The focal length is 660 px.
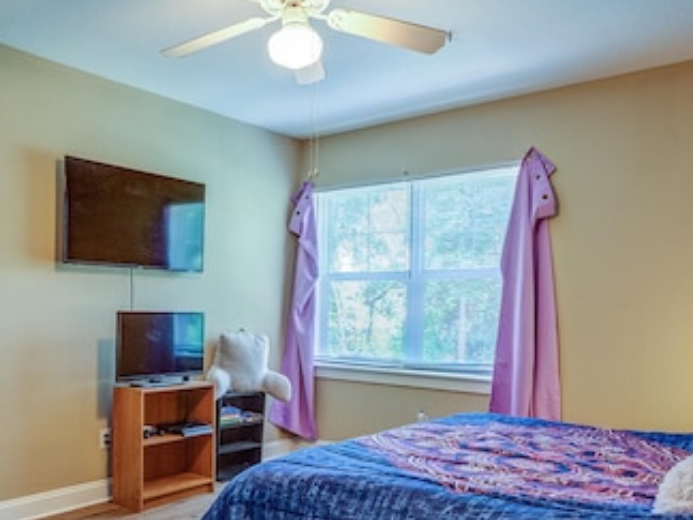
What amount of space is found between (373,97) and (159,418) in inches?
96.4

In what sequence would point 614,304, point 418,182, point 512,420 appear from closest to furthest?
point 512,420
point 614,304
point 418,182

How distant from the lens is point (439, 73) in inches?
151

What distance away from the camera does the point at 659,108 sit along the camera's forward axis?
12.4 ft

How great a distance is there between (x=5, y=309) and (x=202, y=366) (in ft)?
4.27

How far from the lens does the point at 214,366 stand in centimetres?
429

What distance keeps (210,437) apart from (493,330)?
194cm

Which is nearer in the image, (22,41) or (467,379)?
(22,41)

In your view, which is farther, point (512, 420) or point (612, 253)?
point (612, 253)

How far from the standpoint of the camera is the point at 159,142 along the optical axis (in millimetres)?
4185

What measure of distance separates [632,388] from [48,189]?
342 cm

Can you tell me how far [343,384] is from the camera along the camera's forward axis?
484cm

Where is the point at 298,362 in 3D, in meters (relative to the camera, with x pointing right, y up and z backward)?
(-0.38, -0.79, -4.93)

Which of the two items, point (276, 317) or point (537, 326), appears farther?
point (276, 317)

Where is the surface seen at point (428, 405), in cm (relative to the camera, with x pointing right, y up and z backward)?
(54, -99, -442)

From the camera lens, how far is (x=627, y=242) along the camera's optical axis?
383 cm

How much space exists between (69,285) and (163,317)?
0.59 meters

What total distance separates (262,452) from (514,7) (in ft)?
10.8

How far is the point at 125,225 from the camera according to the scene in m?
3.80

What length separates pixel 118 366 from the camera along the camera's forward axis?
12.1 feet

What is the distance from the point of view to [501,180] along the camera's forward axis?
435 cm

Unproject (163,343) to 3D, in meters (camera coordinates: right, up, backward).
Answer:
(-1.13, -0.52, -3.91)

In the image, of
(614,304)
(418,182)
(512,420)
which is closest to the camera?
(512,420)
